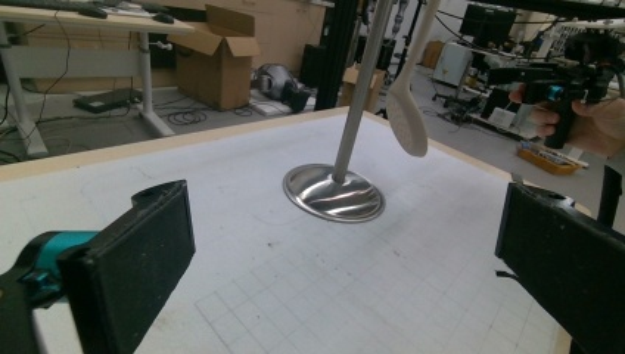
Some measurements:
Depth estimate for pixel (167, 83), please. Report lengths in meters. 2.583 meters or so.
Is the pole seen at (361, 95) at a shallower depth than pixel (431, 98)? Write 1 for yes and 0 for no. 1
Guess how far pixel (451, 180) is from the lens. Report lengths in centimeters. Looks like 57.8 centimeters.
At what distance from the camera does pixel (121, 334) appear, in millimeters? Maybe 57 millimeters.
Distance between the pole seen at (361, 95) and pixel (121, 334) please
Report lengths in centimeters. Straight line: 37.1 centimeters.
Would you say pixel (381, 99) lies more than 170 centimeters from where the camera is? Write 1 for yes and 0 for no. 1
